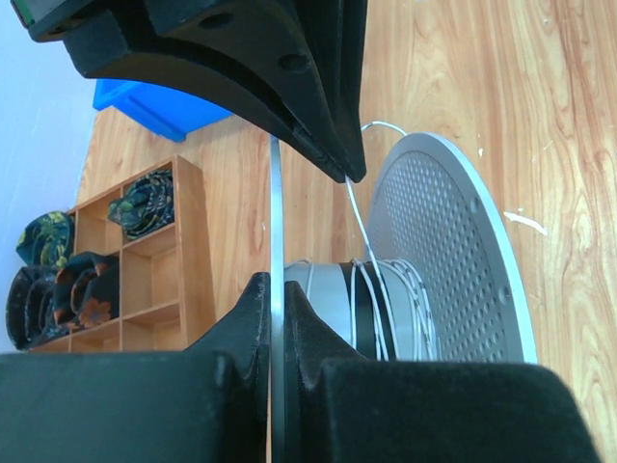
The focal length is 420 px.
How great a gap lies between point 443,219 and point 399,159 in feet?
0.193

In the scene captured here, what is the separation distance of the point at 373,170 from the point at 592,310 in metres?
0.205

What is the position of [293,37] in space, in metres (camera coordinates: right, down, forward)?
(-0.004, -0.049, 0.106)

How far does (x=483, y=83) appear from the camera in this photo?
1.255ft

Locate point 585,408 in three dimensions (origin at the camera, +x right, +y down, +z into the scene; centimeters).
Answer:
(18.2, 11.6, 28.2)

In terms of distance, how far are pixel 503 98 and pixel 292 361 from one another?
0.365 m

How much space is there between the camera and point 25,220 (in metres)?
0.552

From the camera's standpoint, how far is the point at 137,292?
0.462m

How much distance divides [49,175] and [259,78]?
592 mm

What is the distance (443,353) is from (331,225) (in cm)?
25.9

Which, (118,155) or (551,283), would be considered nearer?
(551,283)

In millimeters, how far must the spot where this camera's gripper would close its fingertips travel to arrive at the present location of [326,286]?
30

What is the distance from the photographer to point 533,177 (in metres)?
0.340

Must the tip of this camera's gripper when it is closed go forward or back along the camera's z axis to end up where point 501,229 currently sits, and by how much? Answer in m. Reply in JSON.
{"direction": "back", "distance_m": 0.027}

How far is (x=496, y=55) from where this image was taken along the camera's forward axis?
0.385 m

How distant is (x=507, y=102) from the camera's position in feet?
1.206

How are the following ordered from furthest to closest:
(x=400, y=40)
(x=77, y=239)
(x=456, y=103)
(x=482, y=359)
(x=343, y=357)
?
(x=77, y=239) > (x=400, y=40) > (x=456, y=103) > (x=482, y=359) > (x=343, y=357)

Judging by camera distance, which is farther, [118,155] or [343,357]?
[118,155]

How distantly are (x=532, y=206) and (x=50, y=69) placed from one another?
0.670 metres

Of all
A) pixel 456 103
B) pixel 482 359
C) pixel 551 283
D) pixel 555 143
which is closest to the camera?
pixel 482 359

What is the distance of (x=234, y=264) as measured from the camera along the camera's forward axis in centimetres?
44.5

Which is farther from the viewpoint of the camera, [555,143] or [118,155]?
[118,155]

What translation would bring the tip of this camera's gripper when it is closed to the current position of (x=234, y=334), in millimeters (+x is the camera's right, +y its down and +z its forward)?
(-6, 3, -58)

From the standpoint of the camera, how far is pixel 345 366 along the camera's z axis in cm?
3.4

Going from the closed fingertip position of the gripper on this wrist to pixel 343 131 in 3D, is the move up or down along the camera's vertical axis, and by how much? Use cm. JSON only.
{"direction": "up", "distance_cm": 5.8}

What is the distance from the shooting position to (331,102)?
0.151 meters

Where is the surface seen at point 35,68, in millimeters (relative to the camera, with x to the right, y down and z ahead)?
(-405, -241, 587)
